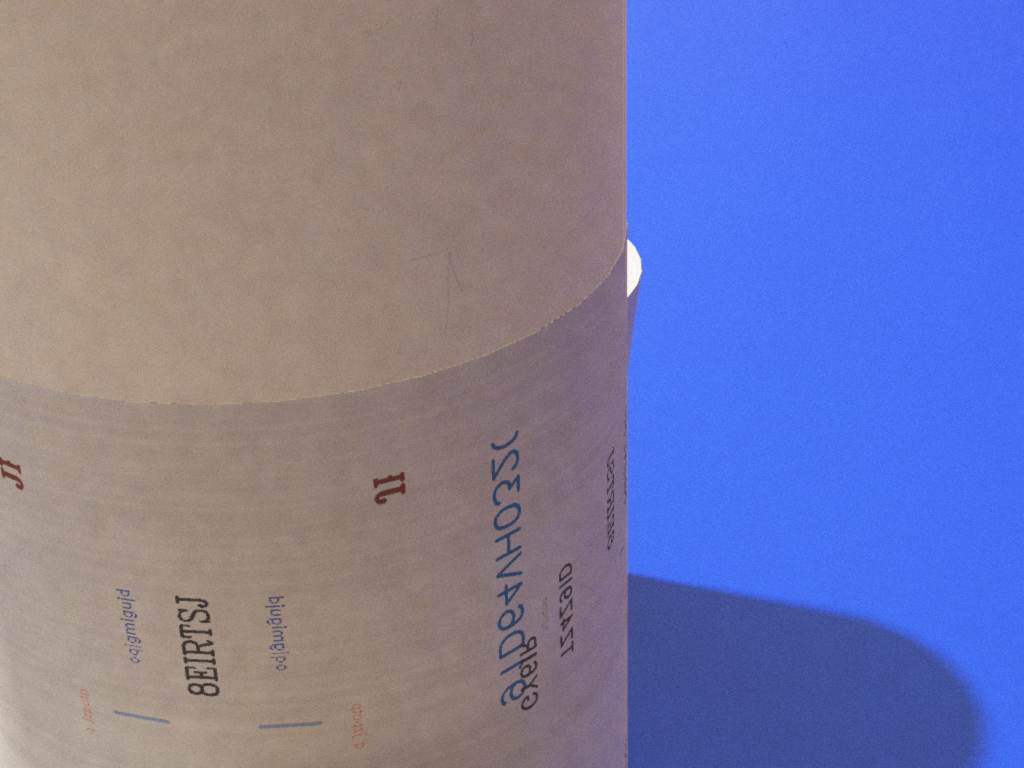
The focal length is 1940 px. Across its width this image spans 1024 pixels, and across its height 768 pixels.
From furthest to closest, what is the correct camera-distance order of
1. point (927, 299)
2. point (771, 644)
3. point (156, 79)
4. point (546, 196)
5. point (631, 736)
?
point (927, 299)
point (771, 644)
point (631, 736)
point (546, 196)
point (156, 79)

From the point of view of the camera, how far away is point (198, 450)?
20.3 cm

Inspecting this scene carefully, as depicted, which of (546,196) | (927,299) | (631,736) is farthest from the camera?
(927,299)

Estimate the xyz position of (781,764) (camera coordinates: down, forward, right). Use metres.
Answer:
(0.075, 0.384, 0.053)

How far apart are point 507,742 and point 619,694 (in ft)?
0.096

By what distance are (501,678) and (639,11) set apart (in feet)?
1.968

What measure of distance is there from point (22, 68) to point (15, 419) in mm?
42

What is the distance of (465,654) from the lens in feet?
0.736

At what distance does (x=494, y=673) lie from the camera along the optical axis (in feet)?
0.748

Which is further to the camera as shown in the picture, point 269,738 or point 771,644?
point 771,644

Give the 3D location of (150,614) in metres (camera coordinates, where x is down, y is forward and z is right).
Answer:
(0.025, 0.215, -0.040)

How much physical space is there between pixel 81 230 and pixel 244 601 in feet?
0.150

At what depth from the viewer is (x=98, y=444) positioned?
0.673ft

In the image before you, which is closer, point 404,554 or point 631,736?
point 404,554

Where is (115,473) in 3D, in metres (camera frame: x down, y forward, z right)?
(0.010, 0.206, -0.042)

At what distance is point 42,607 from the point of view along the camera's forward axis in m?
0.222

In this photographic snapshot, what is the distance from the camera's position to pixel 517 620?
228 millimetres

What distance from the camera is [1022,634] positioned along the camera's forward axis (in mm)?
419

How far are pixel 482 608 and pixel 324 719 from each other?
2.2 centimetres

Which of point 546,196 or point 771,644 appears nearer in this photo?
point 546,196

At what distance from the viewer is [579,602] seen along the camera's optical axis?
9.33 inches

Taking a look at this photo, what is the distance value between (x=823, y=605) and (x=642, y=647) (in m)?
0.043

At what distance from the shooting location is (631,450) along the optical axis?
0.491 meters
